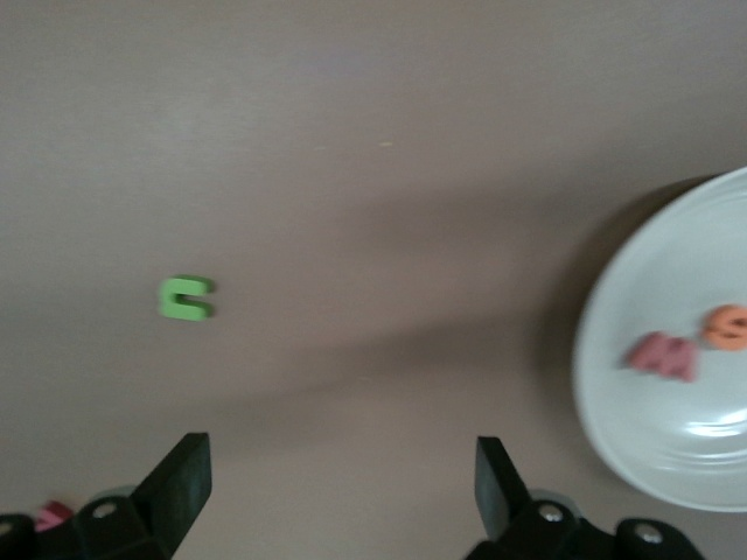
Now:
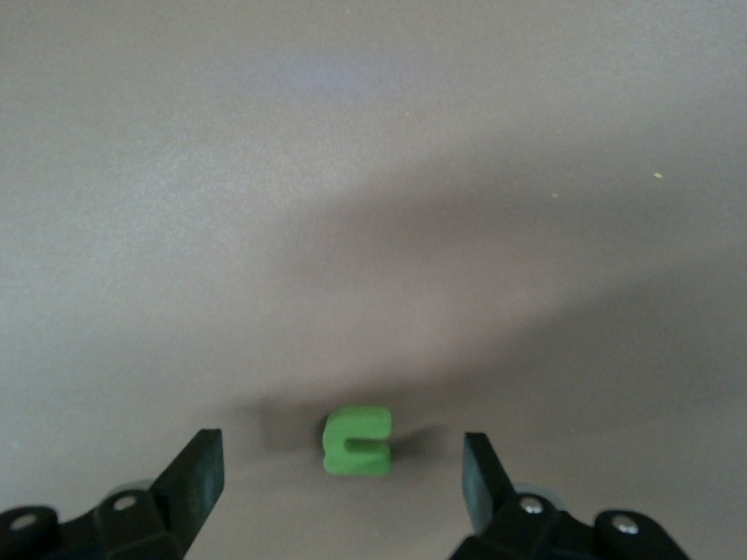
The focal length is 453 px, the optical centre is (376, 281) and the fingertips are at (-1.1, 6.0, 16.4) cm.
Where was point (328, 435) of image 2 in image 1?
[163, 290]
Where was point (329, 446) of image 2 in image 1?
[163, 297]
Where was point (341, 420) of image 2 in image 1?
[172, 281]
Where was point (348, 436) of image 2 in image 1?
[176, 292]
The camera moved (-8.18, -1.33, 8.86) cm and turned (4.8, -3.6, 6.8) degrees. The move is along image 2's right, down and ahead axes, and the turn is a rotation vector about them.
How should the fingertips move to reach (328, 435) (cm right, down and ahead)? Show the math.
Match in image 1: (163, 290)
Lens distortion: small
With the camera's turn undone = (163, 290) rotated by (-4.8, 3.6, -6.8) degrees = (200, 350)
Parallax in x = 200 - 328 = -128 px
Pixels from centre = 200 - 376 = -176 px
Depth = (focal length · move right - pixels from centre · move ahead) / parallax = (453 · (-8.18) - (-176) · 8.86) / (-128) = (-3705.54 - (-1559.36)) / (-128) = -2146.18 / (-128) = 16.8 cm
Right of the camera = (x - centre x) · depth / focal length = (328 - 376) · 16.8 / 453 = -1.8 cm
Down from the camera = (y - centre y) · depth / focal length = (435 - 281) · 16.8 / 453 = 5.7 cm
From the fingertips = (right, down, depth) - fingertips = (-1.8, 5.7, 16.8) - (-1.1, 6.0, 16.4) = (-0.7, -0.3, 0.4) cm
Between the fingers? yes
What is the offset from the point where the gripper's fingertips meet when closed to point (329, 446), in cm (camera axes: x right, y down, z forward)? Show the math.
Match in image 1: (163, 297)
Lens distortion: small
With the camera's turn undone = (163, 297) rotated by (-4.8, 3.6, -6.8) degrees = (201, 357)
Parallax in x = 201 - 329 = -128 px
Pixels from centre = 201 - 376 = -175 px
Depth = (focal length · move right - pixels from centre · move ahead) / parallax = (453 · (-8.18) - (-175) · 8.86) / (-128) = (-3705.54 - (-1550.5)) / (-128) = -2155.04 / (-128) = 16.8 cm
Right of the camera = (x - centre x) · depth / focal length = (329 - 376) · 16.8 / 453 = -1.7 cm
Down from the camera = (y - centre y) · depth / focal length = (446 - 281) · 16.8 / 453 = 6.1 cm
From the fingertips = (right, down, depth) - fingertips = (-1.7, 6.1, 16.8) - (-1.1, 6.0, 16.4) = (-0.6, 0.1, 0.4) cm
Between the fingers? maybe
